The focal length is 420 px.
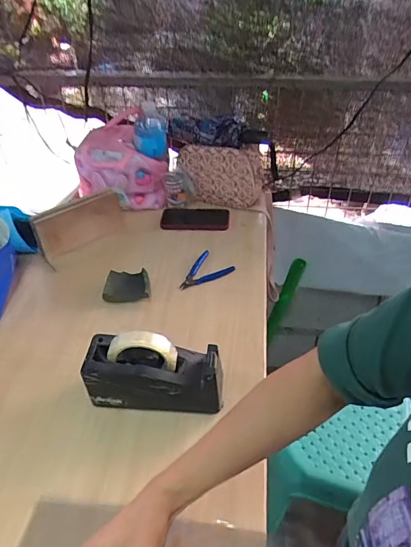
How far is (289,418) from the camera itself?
0.44 meters

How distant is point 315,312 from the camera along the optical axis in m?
1.49

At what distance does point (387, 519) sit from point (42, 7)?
3.644 feet

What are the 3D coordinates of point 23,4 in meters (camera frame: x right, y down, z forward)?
(-0.407, -0.604, 0.930)

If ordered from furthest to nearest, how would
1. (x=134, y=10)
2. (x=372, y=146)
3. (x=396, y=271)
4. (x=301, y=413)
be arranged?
(x=396, y=271)
(x=372, y=146)
(x=134, y=10)
(x=301, y=413)

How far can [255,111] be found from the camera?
1.15 m

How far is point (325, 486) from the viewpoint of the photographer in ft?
2.85

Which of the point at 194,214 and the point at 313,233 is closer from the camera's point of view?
the point at 194,214

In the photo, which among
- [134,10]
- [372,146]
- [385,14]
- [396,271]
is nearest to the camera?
[134,10]

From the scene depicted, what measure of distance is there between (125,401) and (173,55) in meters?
0.81

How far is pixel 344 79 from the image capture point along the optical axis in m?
1.09

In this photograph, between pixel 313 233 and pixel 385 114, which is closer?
pixel 385 114

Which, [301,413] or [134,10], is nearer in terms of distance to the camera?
[301,413]

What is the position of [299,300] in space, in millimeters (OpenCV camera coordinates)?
(332, 96, 1461)

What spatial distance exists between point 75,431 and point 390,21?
46.77 inches

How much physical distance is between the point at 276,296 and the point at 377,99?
0.66 m

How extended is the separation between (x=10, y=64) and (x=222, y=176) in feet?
2.02

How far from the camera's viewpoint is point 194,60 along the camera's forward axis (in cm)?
102.3

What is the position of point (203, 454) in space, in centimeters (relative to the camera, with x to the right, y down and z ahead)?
(-0.2, 19.3, 44.2)

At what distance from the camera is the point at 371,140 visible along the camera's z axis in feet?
3.90

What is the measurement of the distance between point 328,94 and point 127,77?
53.0 centimetres

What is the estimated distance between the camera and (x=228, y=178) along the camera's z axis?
1.12m

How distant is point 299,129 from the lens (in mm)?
1151
